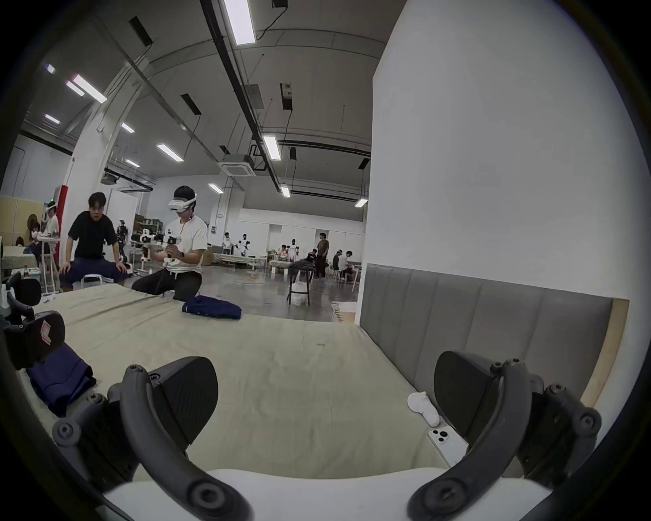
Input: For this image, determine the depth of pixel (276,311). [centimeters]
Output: Depth: 278.2 centimeters.
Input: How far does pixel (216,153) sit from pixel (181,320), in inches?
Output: ~352.3 inches
